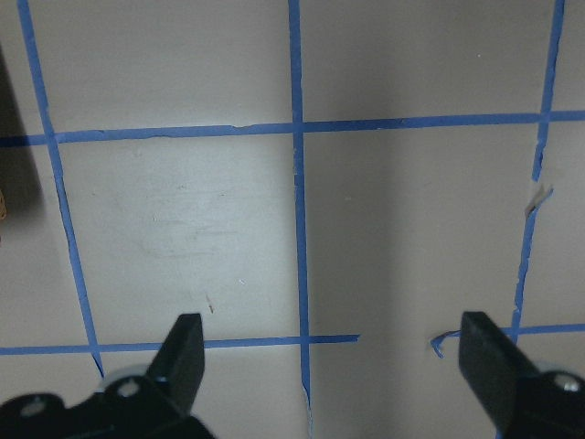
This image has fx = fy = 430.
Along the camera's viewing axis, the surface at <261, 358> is 49.8 centimetres out.
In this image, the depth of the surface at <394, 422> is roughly 53.0 centimetres.
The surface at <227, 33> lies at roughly 38.8 centimetres from the camera.
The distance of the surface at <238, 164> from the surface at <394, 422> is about 37.1 centimetres.
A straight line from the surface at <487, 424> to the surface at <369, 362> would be 18.0 centimetres long.
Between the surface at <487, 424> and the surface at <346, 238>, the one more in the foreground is the surface at <346, 238>.
